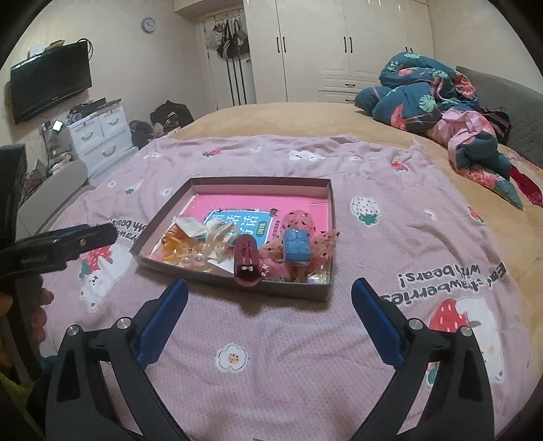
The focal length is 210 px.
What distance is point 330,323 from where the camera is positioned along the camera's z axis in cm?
20.6

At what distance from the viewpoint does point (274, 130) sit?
0.825 metres

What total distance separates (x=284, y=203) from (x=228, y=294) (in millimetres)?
203

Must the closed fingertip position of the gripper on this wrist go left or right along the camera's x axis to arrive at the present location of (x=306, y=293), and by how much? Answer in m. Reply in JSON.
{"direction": "right", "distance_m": 0.041}

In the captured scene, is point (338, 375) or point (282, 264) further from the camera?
point (282, 264)

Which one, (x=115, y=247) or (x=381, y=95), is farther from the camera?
(x=381, y=95)

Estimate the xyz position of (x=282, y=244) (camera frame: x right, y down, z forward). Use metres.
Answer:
(0.017, 0.029, 0.276)

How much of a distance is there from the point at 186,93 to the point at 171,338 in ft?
10.359

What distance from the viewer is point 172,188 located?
1.567 feet

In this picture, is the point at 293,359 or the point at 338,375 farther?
the point at 293,359

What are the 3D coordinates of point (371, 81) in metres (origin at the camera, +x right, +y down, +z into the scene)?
(1.231, -1.701, 1.864)

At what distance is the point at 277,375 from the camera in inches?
6.51

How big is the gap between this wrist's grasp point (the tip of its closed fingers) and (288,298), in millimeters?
127

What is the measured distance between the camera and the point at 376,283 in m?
0.234

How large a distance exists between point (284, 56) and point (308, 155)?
7.492ft

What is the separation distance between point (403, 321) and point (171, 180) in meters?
0.564

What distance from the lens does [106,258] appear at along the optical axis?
1.013 ft

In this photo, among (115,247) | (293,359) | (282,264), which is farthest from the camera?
(115,247)

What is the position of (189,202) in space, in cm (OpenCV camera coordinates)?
(-17.5, -4.6, 43.1)

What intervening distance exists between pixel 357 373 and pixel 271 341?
99mm

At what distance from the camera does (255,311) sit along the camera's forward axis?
23.2 cm

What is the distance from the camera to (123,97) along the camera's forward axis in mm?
1435

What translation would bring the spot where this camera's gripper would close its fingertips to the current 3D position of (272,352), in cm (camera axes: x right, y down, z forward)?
(0.1, 9.9, 5.9)

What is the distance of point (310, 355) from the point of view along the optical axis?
0.595 feet

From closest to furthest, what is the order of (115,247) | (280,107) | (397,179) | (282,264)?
(282,264), (115,247), (397,179), (280,107)

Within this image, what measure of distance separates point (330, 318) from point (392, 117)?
106.6 centimetres

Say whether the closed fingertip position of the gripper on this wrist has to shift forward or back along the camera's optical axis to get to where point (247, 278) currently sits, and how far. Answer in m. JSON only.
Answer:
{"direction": "forward", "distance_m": 0.091}
